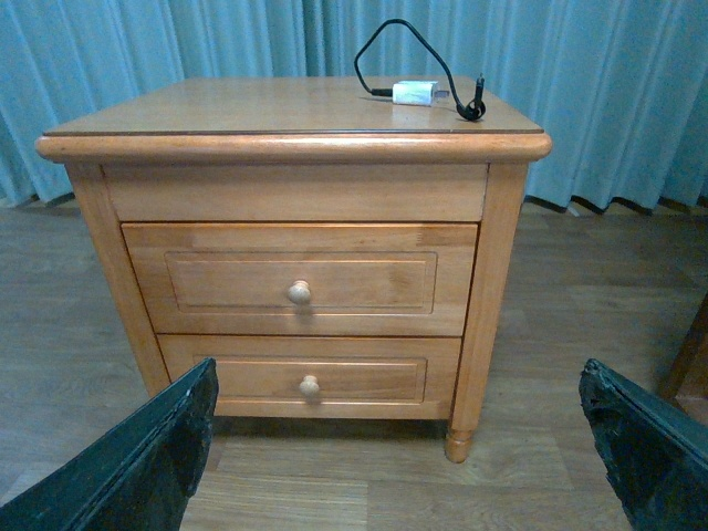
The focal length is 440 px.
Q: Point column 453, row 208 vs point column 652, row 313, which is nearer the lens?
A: point column 453, row 208
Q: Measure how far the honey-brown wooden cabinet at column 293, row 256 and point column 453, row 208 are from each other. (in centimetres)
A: 17.1 centimeters
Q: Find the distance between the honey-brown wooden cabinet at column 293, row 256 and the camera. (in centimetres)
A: 46.7 centimeters
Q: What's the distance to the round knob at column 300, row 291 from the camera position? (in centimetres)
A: 46.9 centimeters
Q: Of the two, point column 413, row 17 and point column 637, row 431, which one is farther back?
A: point column 413, row 17
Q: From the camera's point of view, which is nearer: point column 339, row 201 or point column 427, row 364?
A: point column 339, row 201
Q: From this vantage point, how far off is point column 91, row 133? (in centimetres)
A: 40.6 centimeters
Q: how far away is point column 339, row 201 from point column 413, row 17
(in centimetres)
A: 101.2 centimeters
